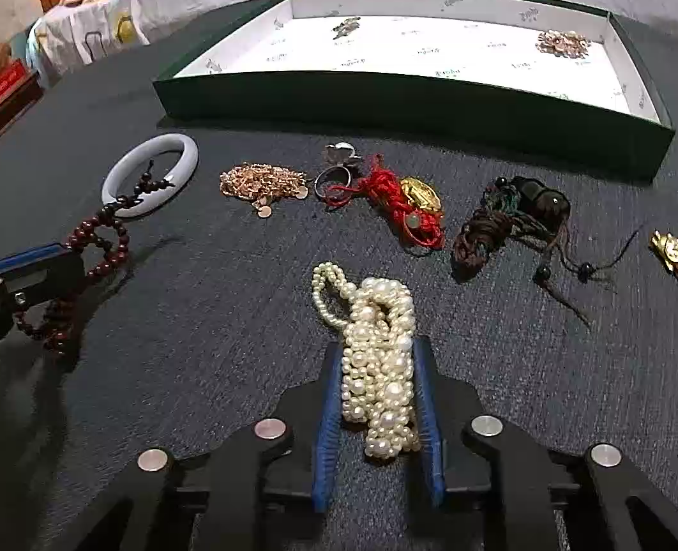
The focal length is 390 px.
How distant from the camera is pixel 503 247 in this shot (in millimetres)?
146

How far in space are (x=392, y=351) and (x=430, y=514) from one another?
0.172 ft

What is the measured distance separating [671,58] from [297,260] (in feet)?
1.424

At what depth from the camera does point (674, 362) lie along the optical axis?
0.101 meters

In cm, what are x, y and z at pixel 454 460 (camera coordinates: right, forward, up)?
(2.2, 7.0, -3.7)

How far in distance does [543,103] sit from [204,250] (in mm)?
170

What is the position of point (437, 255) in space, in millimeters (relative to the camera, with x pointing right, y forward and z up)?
(38, 149, 8)

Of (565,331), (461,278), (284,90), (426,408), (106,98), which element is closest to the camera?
(426,408)

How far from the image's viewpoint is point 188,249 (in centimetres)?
17.6

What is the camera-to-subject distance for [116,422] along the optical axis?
129 millimetres

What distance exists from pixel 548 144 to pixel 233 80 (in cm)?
18.2

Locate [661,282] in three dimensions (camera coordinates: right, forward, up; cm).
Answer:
(13.1, 12.0, -0.5)

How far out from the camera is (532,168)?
0.168 m

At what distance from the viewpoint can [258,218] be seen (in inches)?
7.05

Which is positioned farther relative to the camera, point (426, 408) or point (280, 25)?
point (280, 25)

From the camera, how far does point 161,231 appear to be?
187 millimetres

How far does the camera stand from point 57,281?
0.137m

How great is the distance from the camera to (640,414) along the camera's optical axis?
0.314ft

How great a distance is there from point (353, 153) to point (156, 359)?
126 mm

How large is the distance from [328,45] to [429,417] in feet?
1.020

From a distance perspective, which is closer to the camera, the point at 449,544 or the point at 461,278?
the point at 449,544

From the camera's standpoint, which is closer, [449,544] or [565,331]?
[449,544]

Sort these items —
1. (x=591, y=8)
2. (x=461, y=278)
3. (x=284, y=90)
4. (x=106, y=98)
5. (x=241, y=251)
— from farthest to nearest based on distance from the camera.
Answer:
(x=106, y=98)
(x=591, y=8)
(x=284, y=90)
(x=241, y=251)
(x=461, y=278)
